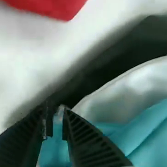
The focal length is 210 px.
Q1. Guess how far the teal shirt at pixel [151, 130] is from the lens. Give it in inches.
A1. roughly 5.0 in

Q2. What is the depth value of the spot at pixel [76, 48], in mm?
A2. roughly 162 mm

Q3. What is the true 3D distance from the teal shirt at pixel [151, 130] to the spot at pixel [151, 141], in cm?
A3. roughly 0.6 cm

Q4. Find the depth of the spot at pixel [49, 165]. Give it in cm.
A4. roughly 13.0 cm

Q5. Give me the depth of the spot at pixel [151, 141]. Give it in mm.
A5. roughly 126 mm

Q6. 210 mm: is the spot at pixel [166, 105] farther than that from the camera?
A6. nope

